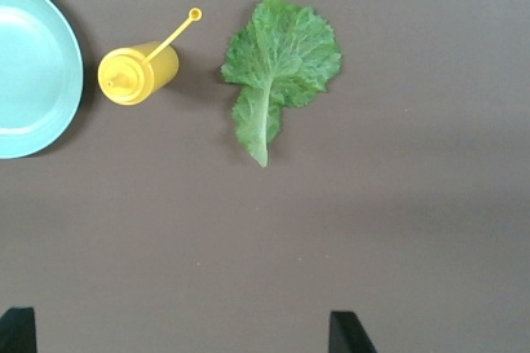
Input: Once the image is turned upside down by a half-turn rotation, is the yellow squeeze bottle at pixel column 132, row 73 on the right or left of the green lettuce leaf? Answer in JSON.
Output: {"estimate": "right"}
Input: To crop the yellow squeeze bottle at pixel column 132, row 73 out of this picture while leaving the green lettuce leaf in, which edge, left or right, should the crop come from? Answer in JSON.
Output: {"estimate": "left"}
